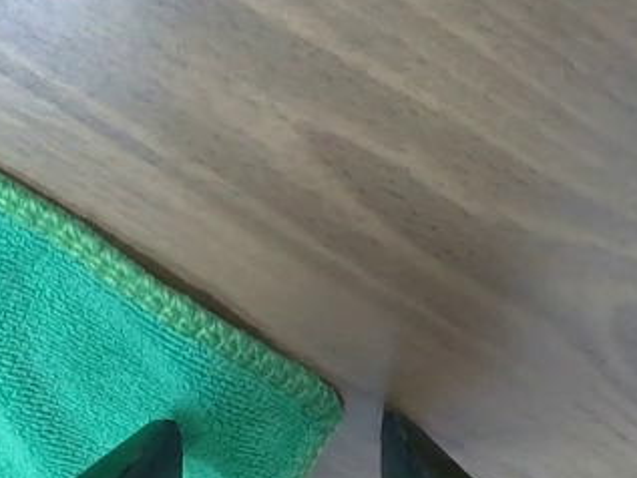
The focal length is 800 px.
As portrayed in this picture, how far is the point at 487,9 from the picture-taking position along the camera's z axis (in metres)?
0.112

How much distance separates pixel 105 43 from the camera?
120 mm

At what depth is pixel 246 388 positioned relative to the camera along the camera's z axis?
0.473 feet

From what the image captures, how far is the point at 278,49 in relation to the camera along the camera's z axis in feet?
0.387

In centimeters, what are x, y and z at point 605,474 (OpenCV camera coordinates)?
(5.4, 4.5, 14.6)

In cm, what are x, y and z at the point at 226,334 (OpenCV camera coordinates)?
(-1.6, 1.7, 14.0)

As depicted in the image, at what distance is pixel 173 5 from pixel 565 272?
0.072 meters

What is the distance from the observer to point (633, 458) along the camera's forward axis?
0.473ft

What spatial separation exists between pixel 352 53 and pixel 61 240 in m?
0.058

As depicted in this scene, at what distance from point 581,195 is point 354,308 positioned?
0.134 feet

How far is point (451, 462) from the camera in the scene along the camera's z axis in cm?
11.4

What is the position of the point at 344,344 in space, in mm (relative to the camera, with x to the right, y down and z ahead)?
(5, 19, 140)

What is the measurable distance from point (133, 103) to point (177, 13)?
0.016 metres

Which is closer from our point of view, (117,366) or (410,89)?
(410,89)

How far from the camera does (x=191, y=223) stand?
0.133 m

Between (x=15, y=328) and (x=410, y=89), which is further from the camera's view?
(x=15, y=328)

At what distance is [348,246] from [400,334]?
1.9cm

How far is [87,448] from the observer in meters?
0.154

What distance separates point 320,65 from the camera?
0.118 m
